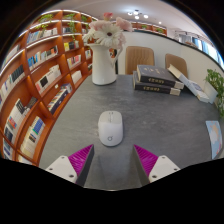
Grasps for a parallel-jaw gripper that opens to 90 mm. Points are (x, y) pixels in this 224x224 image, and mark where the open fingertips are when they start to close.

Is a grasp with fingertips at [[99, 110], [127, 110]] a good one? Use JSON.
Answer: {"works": false, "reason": "misses"}

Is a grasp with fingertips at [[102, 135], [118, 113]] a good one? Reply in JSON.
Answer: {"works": false, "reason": "finger_hits_object"}

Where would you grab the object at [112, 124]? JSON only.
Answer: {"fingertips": [[96, 128], [126, 127]]}

